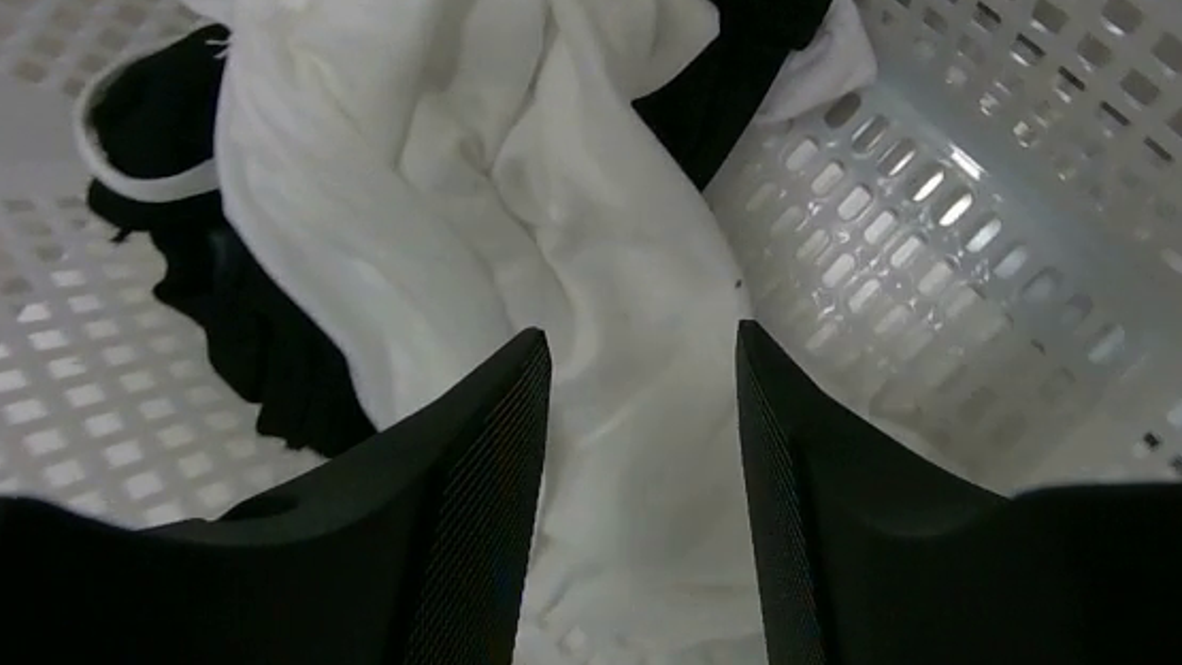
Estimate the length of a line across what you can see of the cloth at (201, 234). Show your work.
Actual size ≈ 10.0 cm
Edges: (137, 61), (275, 435)
Size in pixels = √((275 - 137)² + (435 - 61)²) = 399 px
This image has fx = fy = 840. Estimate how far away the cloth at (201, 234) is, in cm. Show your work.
Depth = focal length × actual size / size in pixels = 840 × 10.0 / 399 = 21.1 cm
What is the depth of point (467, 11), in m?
0.157
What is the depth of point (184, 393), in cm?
23.2
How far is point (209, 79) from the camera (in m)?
0.191
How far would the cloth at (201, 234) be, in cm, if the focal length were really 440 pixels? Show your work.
Depth = focal length × actual size / size in pixels = 440 × 10.0 / 399 = 11.0 cm
